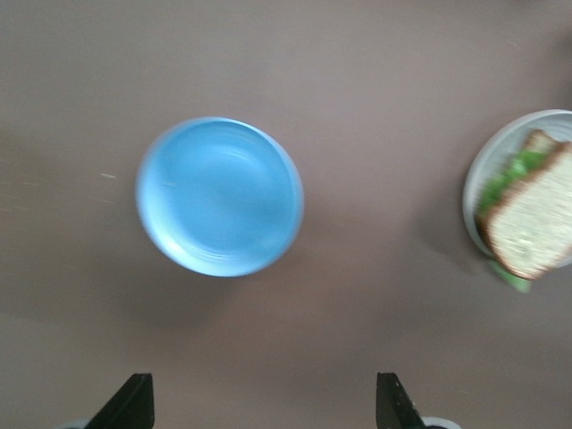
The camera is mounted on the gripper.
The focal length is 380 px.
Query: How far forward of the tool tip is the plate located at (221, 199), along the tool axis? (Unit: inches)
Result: 12.9
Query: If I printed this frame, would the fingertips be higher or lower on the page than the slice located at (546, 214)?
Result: lower
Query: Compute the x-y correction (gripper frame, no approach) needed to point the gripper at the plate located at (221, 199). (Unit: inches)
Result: 3.1 to the left, 3.3 up
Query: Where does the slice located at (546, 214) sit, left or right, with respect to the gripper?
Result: right
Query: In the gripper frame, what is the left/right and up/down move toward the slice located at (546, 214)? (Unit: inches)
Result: 12.5 to the right, 2.5 up
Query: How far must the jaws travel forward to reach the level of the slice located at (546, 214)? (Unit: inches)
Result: 11.6
